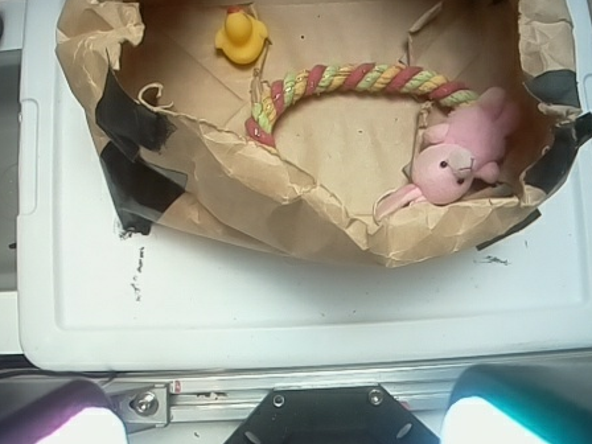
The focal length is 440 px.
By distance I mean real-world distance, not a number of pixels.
Quick check: how far is pixel (x=171, y=395) from pixel (x=308, y=329)? Answer in a sentence. I'd say 101 mm.
At what distance from the camera does pixel (x=303, y=62) appear? Tell me briefly. Estimated at 309 mm.
At what distance from the camera does pixel (x=0, y=123) appear? Tell me briefly. Around 310 mm.
Camera distance of pixel (x=250, y=58)? Answer in a sentence. That's 303 mm.
